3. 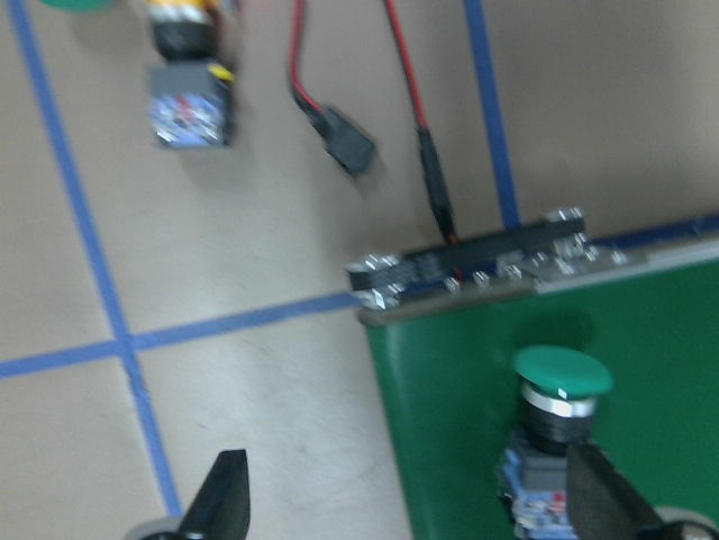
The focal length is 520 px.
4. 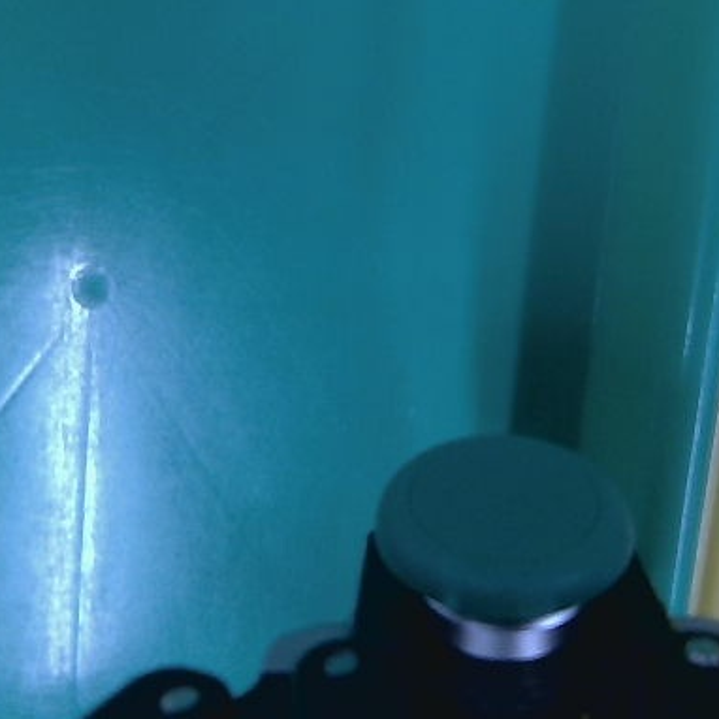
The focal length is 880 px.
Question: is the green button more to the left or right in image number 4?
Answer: Right.

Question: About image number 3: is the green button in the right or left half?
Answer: Right.

